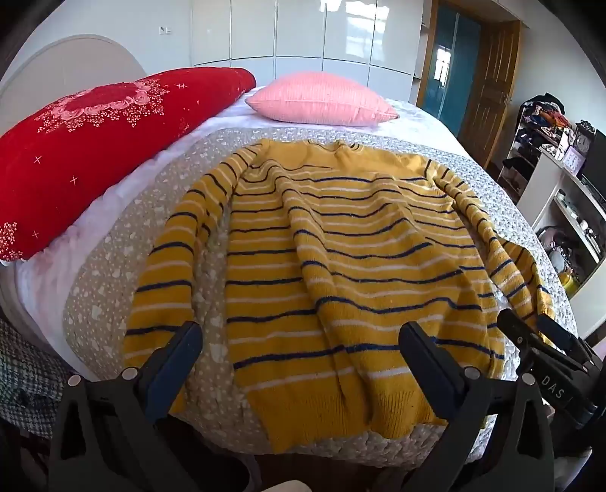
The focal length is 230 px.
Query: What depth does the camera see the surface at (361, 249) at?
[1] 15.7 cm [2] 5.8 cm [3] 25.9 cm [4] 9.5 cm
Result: 3
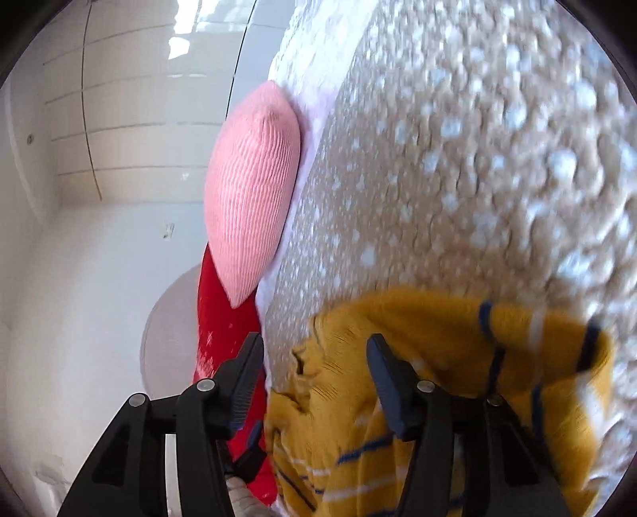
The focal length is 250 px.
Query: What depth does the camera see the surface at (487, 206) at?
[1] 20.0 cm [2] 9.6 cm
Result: 2
